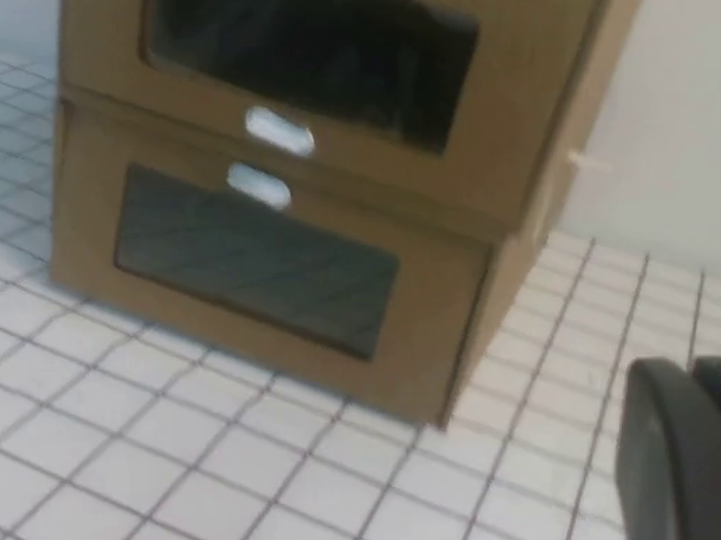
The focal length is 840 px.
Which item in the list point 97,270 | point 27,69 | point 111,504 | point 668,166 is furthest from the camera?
point 27,69

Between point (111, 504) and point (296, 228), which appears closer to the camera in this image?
point (111, 504)

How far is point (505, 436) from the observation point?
0.513 metres

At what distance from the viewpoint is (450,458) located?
488 millimetres

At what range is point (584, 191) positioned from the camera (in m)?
0.761

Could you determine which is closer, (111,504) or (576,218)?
(111,504)

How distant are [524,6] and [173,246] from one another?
25.9 cm

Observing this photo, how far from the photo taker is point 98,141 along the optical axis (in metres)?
0.512

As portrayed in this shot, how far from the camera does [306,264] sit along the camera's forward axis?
0.491 metres

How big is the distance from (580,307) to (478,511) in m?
0.257

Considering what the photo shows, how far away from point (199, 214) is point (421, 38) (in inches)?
7.02

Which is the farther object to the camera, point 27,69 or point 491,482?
point 27,69

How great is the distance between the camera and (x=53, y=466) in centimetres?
43.8

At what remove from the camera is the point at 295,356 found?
51.9cm

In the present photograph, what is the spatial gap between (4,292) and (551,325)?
385 mm

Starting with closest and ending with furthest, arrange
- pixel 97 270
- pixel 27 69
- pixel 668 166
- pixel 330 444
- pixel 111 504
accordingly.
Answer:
pixel 111 504 → pixel 330 444 → pixel 97 270 → pixel 668 166 → pixel 27 69

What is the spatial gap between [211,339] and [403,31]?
0.773ft

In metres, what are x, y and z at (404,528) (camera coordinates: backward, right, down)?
(-0.437, 0.023, 0.133)

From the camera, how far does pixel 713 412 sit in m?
0.094

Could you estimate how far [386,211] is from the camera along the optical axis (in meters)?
0.452

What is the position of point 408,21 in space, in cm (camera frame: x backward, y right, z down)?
(-40.9, 2.3, -12.1)

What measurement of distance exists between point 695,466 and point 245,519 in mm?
372

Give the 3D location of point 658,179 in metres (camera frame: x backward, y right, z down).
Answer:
(-0.732, 0.258, -0.079)
